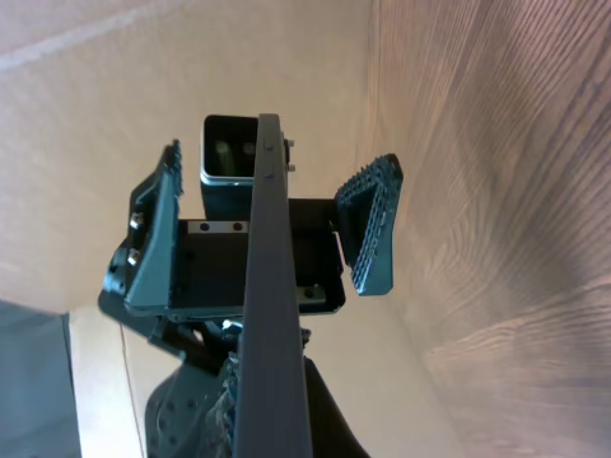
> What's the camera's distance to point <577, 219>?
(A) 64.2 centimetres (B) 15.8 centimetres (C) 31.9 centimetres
(C) 31.9 centimetres
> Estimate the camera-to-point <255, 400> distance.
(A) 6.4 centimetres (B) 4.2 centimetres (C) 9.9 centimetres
(A) 6.4 centimetres
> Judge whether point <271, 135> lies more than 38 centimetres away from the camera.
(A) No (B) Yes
(A) No
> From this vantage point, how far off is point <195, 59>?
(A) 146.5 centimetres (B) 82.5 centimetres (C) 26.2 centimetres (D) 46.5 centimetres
(D) 46.5 centimetres
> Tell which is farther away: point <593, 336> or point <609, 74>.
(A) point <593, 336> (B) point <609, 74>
(A) point <593, 336>
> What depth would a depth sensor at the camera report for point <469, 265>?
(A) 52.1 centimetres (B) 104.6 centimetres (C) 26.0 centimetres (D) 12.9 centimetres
(A) 52.1 centimetres
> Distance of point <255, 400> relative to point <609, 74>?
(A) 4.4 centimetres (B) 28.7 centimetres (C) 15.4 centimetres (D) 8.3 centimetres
(B) 28.7 centimetres
